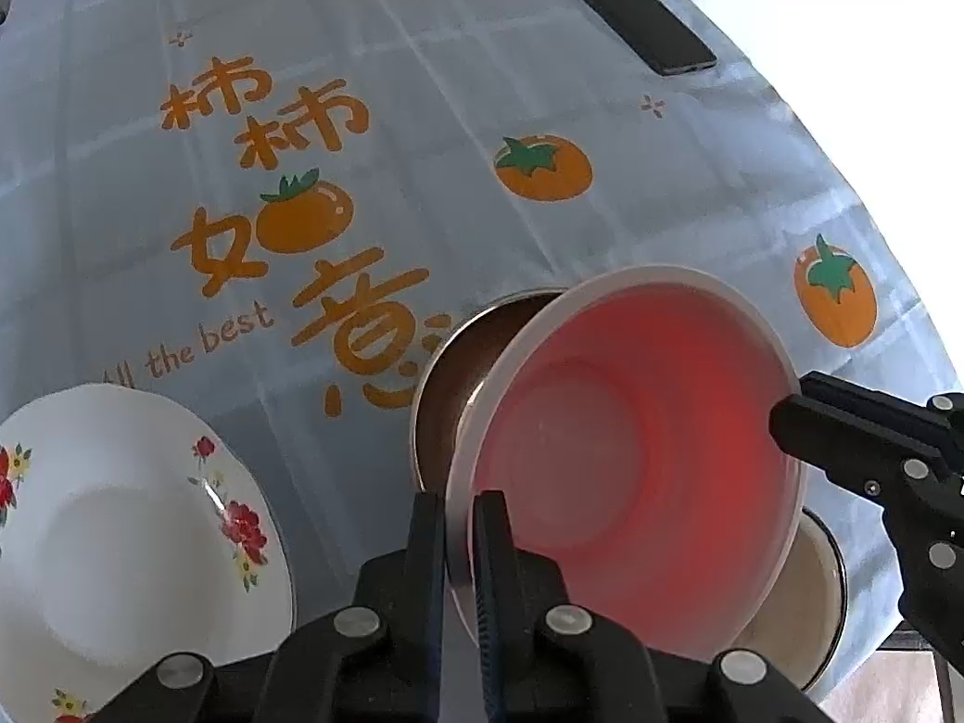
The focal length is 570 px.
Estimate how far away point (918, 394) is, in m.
0.318
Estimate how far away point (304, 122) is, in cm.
33.2
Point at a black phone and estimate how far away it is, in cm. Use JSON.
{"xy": [668, 46], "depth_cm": 39.4}
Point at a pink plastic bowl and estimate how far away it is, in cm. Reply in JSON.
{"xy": [617, 424], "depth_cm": 18.2}
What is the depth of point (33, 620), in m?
0.198
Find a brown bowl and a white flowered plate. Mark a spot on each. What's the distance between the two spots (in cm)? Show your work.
Brown bowl: at (462, 361), depth ≈ 23.3 cm
White flowered plate: at (112, 540), depth ≈ 22.3 cm
Difference in the image plane ≈ 18.4 cm
Depth difference = 23.3 − 22.3 = 1.0 cm
Straight-line distance = √(difference in the image plane² + depth difference²) = √(18.4² + 1.0²) = 18.4 cm
